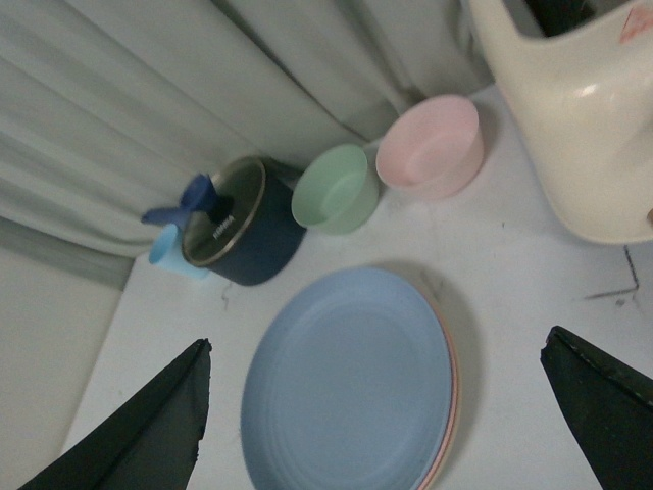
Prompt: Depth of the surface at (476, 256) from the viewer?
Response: roughly 37.5 centimeters

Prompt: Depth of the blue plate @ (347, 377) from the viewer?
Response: roughly 39.6 centimeters

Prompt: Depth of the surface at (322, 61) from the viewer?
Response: roughly 43.3 centimeters

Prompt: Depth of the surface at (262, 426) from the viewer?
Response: roughly 41.8 centimeters

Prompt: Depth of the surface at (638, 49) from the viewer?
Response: roughly 18.7 centimeters

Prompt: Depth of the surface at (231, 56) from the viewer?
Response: roughly 42.2 centimeters

